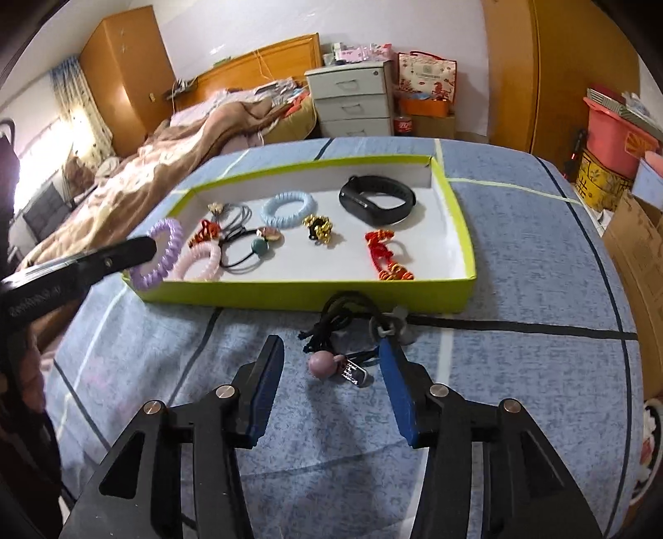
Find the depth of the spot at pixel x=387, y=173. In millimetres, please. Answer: 226 mm
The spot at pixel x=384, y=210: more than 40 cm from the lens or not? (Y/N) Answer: N
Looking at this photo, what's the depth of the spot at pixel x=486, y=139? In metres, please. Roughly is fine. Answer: 1.28 m
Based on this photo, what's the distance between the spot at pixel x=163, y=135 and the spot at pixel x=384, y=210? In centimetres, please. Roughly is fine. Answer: 196 cm
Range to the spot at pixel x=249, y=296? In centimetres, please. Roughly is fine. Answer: 16 cm
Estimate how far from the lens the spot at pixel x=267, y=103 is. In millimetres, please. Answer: 1107 mm
